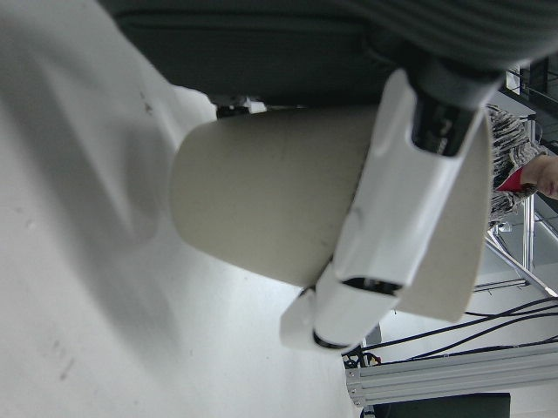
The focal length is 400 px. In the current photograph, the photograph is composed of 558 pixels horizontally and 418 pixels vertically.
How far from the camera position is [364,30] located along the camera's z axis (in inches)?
2.84

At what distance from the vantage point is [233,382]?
8.79 inches

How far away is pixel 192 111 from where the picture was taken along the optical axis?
0.774 ft

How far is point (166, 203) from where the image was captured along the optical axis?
185mm

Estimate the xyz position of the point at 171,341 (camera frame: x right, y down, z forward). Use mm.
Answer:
(-45, 56, 167)

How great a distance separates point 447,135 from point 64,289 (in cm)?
10.8

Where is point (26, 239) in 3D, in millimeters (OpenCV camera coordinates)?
(-67, 8, 106)

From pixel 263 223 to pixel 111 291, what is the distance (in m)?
0.061

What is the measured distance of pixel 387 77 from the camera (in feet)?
0.288

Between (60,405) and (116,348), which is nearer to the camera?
(60,405)

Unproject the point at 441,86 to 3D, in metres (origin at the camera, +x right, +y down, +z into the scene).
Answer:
(0.027, -0.021, 0.068)

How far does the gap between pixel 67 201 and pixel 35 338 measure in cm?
4.1

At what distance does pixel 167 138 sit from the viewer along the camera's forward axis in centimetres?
19.8

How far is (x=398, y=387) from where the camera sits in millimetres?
650

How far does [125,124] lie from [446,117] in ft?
0.432

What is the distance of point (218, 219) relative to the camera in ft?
0.408

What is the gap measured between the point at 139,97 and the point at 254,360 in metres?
0.175

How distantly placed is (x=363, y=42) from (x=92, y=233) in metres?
0.104

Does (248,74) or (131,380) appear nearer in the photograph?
(248,74)

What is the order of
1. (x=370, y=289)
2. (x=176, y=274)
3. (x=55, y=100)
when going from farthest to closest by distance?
1. (x=176, y=274)
2. (x=55, y=100)
3. (x=370, y=289)

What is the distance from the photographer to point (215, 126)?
0.442 ft

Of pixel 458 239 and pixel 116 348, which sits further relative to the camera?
pixel 116 348

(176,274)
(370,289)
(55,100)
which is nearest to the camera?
(370,289)
